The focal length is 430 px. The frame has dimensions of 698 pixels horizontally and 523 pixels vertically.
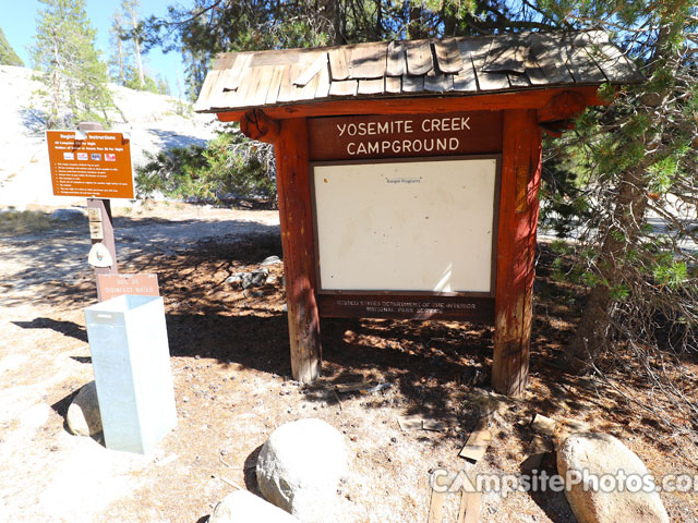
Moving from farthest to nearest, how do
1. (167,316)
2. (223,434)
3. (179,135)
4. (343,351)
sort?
(179,135), (167,316), (343,351), (223,434)

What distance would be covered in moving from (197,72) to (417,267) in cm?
607

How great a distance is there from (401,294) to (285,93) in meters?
1.98

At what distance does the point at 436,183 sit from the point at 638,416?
8.68ft

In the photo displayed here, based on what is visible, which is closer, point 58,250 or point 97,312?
point 97,312

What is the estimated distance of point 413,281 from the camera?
12.8 feet

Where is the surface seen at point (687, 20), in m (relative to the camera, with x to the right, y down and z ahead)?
(2.31, -1.65, 2.90)

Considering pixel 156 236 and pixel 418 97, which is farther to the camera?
pixel 156 236

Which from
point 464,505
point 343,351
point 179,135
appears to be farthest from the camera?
point 179,135

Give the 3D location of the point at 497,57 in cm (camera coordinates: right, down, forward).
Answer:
(112, -154, 321)

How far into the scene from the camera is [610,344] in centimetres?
413

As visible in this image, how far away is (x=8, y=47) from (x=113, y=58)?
10369 millimetres

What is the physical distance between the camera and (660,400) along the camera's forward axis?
12.6 feet

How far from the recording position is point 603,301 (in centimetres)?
412

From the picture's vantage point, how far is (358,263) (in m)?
3.98

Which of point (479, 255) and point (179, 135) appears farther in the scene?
point (179, 135)

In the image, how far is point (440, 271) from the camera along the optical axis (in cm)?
384

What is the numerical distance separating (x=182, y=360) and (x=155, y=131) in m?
27.8

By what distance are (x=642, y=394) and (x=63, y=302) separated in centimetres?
759

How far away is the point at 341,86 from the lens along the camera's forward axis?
3201 millimetres

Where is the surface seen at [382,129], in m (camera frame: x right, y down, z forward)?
(0.29, -1.15, 3.68)

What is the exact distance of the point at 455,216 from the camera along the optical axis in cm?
373

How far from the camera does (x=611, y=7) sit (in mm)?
2973
